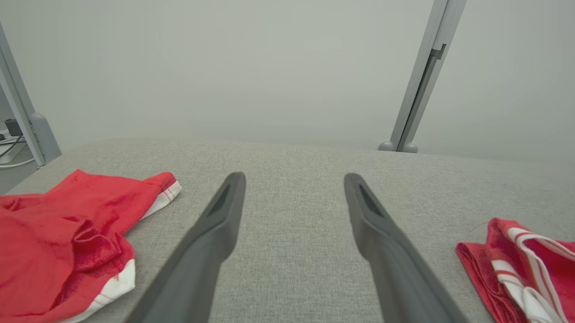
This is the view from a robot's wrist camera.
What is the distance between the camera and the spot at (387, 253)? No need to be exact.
approx. 7 centimeters
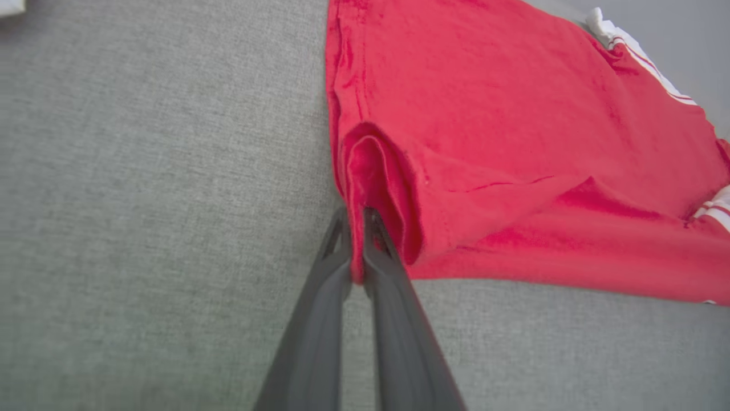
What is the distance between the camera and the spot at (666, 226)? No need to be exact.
approx. 19 centimeters
